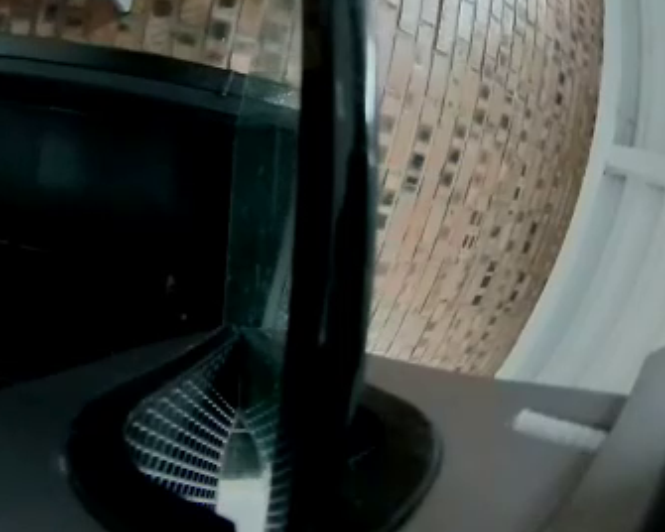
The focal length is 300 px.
(1) Using depth, how far is the spot at pixel column 485, row 223 from the shelf located at column 52, row 173 (mm)?
Solution: 1133
(2) Find the depth of the shelf located at column 52, row 173. (in mm)
Solution: 345
(3) Find the real distance, not the image one, between the spot at pixel column 511, row 227 and the spot at pixel column 392, row 340. (in mm)
Solution: 550
(4) What distance is the spot at pixel column 407, row 324 from the camera at (mm)?
Solution: 1012
(5) What's the range from the camera to the spot at pixel column 407, row 310 (mm)?
Solution: 979
